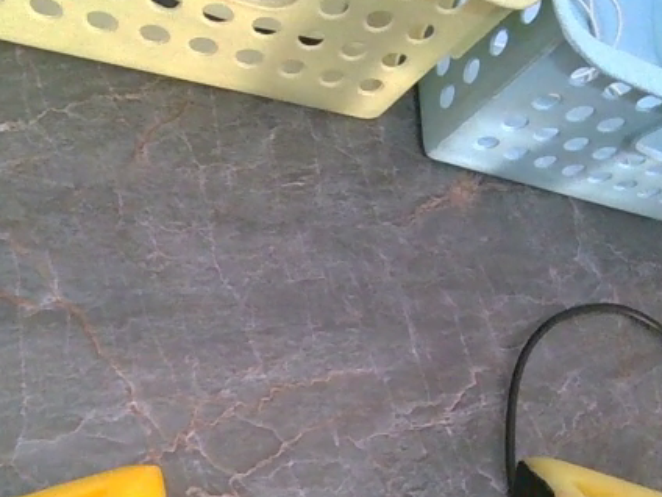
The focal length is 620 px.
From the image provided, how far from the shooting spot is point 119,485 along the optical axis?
0.081m

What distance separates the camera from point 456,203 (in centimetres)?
24.3

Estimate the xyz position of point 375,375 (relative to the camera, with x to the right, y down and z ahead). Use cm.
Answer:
(1.5, 4.2, 20.0)

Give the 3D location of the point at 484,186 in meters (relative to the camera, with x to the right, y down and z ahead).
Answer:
(0.063, -0.025, 0.253)

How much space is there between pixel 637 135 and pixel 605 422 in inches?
4.31

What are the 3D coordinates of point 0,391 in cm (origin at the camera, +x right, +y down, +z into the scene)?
(-8.3, 3.6, 15.2)

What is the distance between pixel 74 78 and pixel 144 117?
0.024 m

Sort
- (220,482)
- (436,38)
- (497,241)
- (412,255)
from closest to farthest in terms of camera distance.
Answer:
(220,482)
(436,38)
(412,255)
(497,241)

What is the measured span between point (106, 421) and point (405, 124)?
0.511 ft

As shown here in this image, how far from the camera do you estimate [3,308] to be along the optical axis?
0.523 ft

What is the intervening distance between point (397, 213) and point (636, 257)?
0.128 meters

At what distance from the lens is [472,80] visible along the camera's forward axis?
0.213m

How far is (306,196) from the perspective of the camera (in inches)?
8.40

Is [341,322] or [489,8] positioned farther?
[341,322]

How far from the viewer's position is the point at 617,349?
253 mm

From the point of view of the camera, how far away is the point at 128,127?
19.4cm

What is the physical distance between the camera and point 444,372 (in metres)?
0.212

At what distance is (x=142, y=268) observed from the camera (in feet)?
0.588

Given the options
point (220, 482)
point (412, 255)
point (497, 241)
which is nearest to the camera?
point (220, 482)

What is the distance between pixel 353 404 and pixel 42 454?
9.0cm

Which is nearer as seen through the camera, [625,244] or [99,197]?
[99,197]

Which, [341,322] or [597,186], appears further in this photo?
[597,186]

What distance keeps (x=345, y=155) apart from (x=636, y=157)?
11.1 cm
